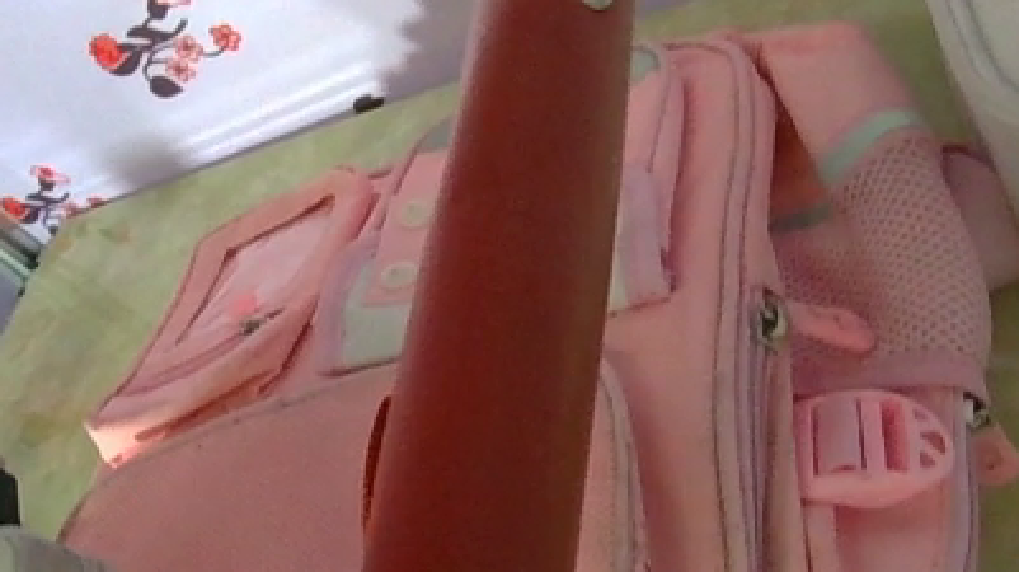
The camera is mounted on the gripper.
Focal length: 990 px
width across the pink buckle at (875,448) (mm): 37
